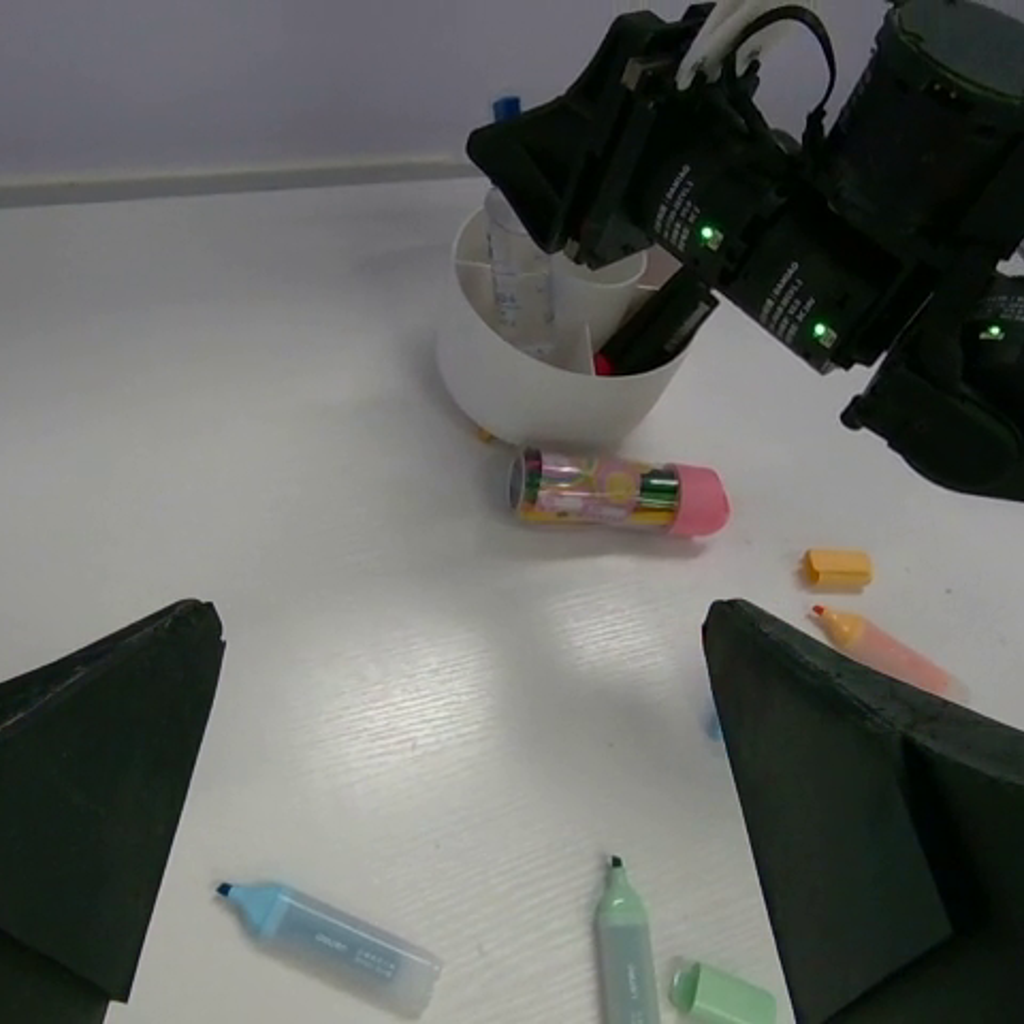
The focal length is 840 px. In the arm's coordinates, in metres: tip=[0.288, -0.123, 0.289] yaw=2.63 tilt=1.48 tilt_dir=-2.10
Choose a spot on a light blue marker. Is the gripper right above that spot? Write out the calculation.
Light blue marker: at (338, 948)
Going straight down, the gripper lands at: (355, 890)
Error right in the picture ≈ -0.006 m
Error up in the picture ≈ -0.025 m
Picture right, in the arm's axes = (cos(yaw), sin(yaw)) = (cos(2.63), sin(2.63)) = (-0.872, 0.490)
Picture up, in the arm's axes = (-sin(yaw), cos(yaw)) = (-0.490, -0.872)
Move = error right × picture right + error up × picture up = -0.006 × (-0.872, 0.490) + (-0.025) × (-0.490, -0.872) = (0.017, 0.019) m
Target = tip + move = (0.288, -0.123) + (0.017, 0.019) = (0.305, -0.104) m
Length of the move = √(0.017² + 0.019²) = 0.025 m
Lined up (within 0.02 m)? 0.025 ≥ 0.02, so no
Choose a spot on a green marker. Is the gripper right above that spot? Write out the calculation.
Green marker: at (621, 916)
Going straight down, the gripper lands at: (355, 890)
Error right in the picture ≈ 0.123 m
Error up in the picture ≈ -0.009 m
Picture right, in the arm's axes = (cos(yaw), sin(yaw)) = (cos(2.63), sin(2.63)) = (-0.872, 0.490)
Picture up, in the arm's axes = (-sin(yaw), cos(yaw)) = (-0.490, -0.872)
Move = error right × picture right + error up × picture up = 0.123 × (-0.872, 0.490) + (-0.009) × (-0.490, -0.872) = (-0.103, 0.068) m
Target = tip + move = (0.288, -0.123) + (-0.103, 0.068) = (0.185, -0.055) m
Length of the move = √((-0.103)² + 0.068²) = 0.123 m
Lined up (within 0.02 m)? 0.123 ≥ 0.02, so no
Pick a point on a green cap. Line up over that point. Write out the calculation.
Green cap: at (726, 993)
Going straight down, the gripper lands at: (355, 890)
Error right in the picture ≈ 0.169 m
Error up in the picture ≈ -0.040 m
Picture right, in the arm's axes = (cos(yaw), sin(yaw)) = (cos(2.63), sin(2.63)) = (-0.872, 0.490)
Picture up, in the arm's axes = (-sin(yaw), cos(yaw)) = (-0.490, -0.872)
Move = error right × picture right + error up × picture up = 0.169 × (-0.872, 0.490) + (-0.040) × (-0.490, -0.872) = (-0.128, 0.118) m
Target = tip + move = (0.288, -0.123) + (-0.128, 0.118) = (0.160, -0.005) m
Length of the move = √((-0.128)² + 0.118²) = 0.174 m
Already lined up (within 0.02 m)? 0.174 ≥ 0.02, so no
